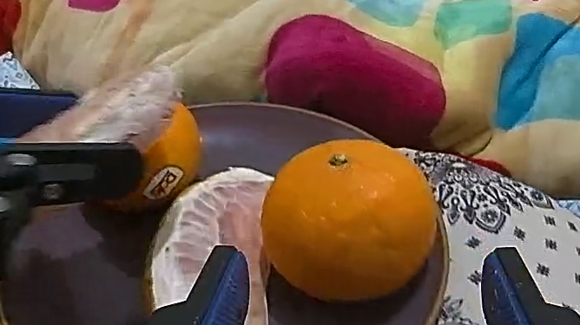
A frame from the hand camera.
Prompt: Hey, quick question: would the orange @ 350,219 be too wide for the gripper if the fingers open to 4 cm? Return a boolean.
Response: True

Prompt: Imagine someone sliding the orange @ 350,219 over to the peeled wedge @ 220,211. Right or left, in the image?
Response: Left

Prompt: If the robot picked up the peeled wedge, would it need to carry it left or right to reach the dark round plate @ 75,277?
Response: Left

